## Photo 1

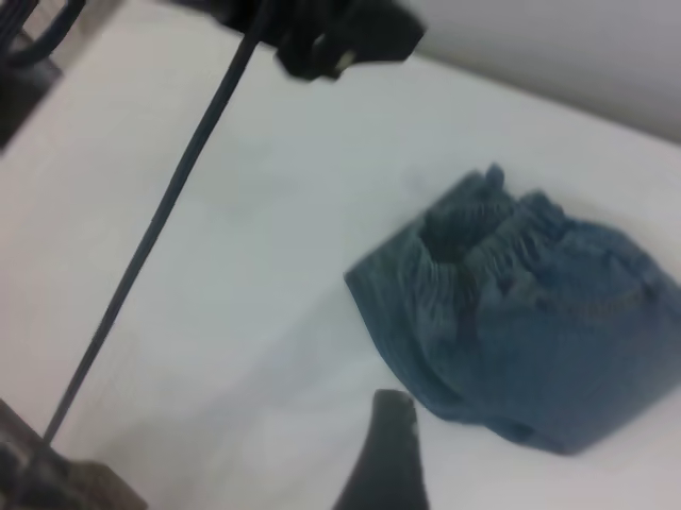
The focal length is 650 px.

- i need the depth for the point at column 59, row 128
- About 94 cm
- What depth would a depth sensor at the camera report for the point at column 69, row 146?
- About 92 cm
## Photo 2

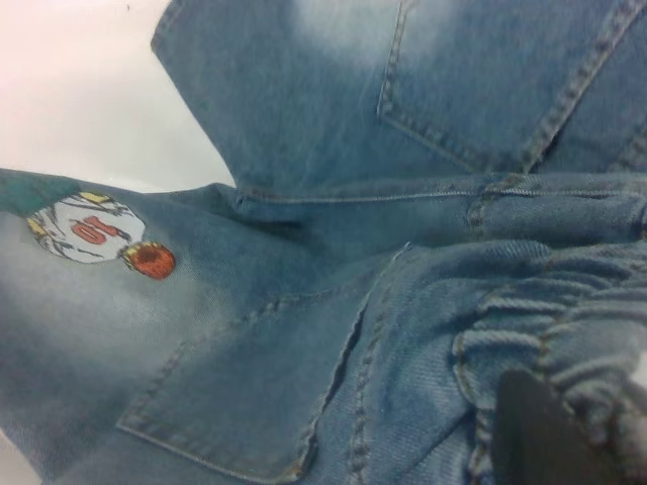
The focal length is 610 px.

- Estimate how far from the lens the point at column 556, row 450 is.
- About 9 cm
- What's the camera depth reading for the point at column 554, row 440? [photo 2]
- About 10 cm
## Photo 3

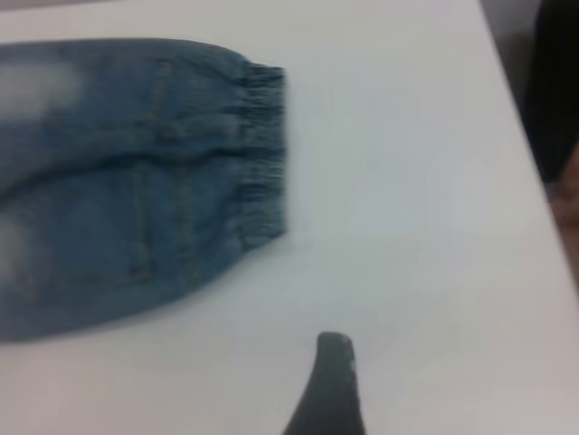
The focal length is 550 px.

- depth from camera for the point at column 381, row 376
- About 41 cm
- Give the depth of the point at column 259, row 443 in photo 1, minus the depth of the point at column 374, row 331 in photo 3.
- 23 cm
